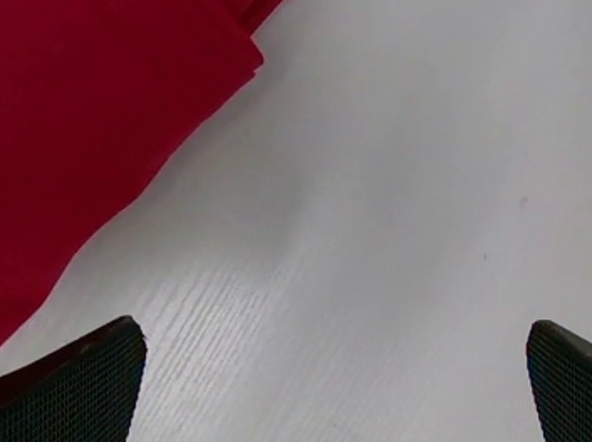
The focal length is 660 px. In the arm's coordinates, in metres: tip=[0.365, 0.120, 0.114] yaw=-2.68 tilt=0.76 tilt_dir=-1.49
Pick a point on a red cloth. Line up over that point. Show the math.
Red cloth: pixel (29, 19)
Going straight down, the gripper lands at: (246, 256)
Offset right in the picture ≈ -0.066 m
Offset up in the picture ≈ 0.076 m
Picture right, in the arm's axes = (cos(yaw), sin(yaw)) = (cos(-2.68), sin(-2.68)) = (-0.895, -0.445)
Picture up, in the arm's axes = (-sin(yaw), cos(yaw)) = (0.445, -0.895)
Move = offset right × picture right + offset up × picture up = -0.066 × (-0.895, -0.445) + 0.076 × (0.445, -0.895) = (0.093, -0.039) m
New position = tip + move = (0.365, 0.120) + (0.093, -0.039) = (0.458, 0.081) m
Distance to move = √(0.093² + (-0.039)²) = 0.101 m
Lined up already (within 0.02 m)? 0.101 ≥ 0.02, so no
